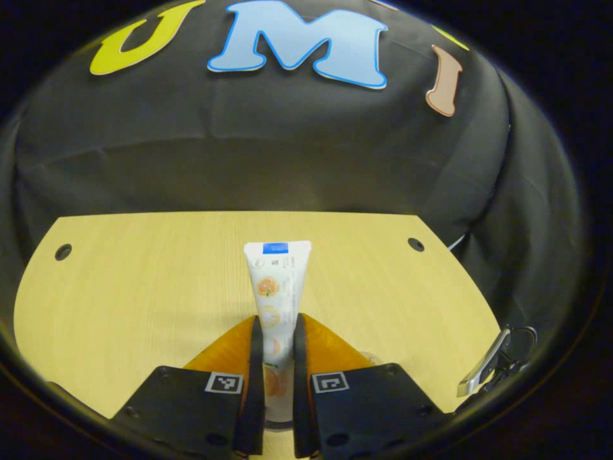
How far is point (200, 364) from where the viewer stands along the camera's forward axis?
7.0 cm

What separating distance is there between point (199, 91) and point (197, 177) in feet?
0.796

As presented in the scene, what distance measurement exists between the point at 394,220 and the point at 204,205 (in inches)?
22.72

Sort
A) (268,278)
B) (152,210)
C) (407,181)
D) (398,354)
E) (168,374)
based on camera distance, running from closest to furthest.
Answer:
1. (168,374)
2. (268,278)
3. (398,354)
4. (152,210)
5. (407,181)

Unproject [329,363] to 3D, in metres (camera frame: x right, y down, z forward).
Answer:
(0.014, 0.075, 0.081)

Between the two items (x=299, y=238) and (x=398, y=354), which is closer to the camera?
(x=398, y=354)

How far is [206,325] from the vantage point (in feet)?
0.789

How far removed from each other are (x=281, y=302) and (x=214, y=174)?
16.92 inches

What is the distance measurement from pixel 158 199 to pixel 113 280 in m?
0.279

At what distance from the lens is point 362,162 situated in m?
0.513

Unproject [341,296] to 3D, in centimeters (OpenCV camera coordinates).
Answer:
(6.5, 13.3, 34.6)

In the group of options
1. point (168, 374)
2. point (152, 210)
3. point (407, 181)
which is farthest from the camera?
point (407, 181)

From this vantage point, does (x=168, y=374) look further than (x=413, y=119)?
No

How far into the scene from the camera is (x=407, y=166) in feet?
1.808

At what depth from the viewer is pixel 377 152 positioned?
0.502m

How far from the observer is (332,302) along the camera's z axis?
331 mm

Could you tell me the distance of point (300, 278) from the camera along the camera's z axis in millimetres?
117

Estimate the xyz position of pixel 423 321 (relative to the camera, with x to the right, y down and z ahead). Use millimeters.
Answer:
(244, 204, 326)

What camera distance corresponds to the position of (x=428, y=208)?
688mm

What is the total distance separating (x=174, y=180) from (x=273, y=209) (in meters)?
0.277

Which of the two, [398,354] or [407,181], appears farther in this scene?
[407,181]

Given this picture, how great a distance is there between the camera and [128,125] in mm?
280

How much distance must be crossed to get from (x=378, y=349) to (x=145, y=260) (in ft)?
1.477
